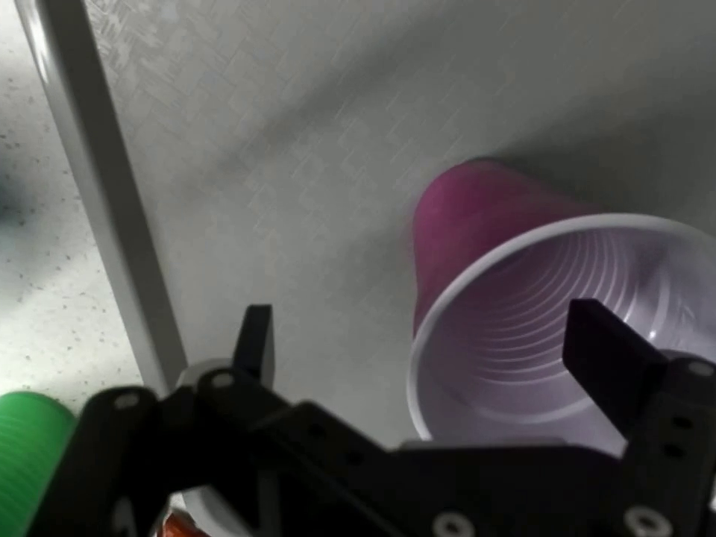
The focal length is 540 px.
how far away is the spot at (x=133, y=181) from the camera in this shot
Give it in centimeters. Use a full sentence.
In camera coordinates, the spot at (x=133, y=181) has a depth of 24.5 cm.

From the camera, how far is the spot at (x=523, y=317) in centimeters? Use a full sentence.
The estimated depth of the spot at (x=523, y=317) from the camera is 22.8 cm.

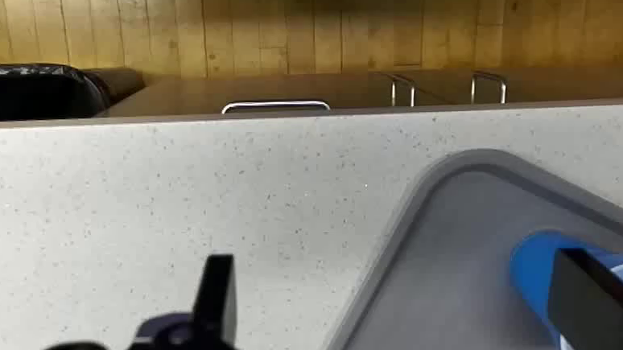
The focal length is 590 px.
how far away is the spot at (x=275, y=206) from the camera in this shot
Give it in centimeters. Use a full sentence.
In camera coordinates, the spot at (x=275, y=206) has a depth of 46.2 cm.

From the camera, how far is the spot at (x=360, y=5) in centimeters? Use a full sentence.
The estimated depth of the spot at (x=360, y=5) from the camera is 126.8 cm.

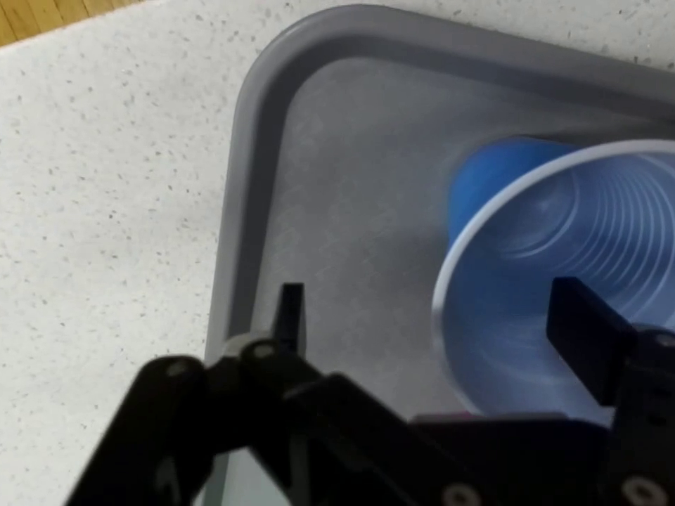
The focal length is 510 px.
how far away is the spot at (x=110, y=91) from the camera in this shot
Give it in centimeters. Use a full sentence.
In camera coordinates, the spot at (x=110, y=91) has a depth of 24.5 cm.

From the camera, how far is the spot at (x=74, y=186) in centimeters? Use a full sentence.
The estimated depth of the spot at (x=74, y=186) from the camera is 26.7 cm.

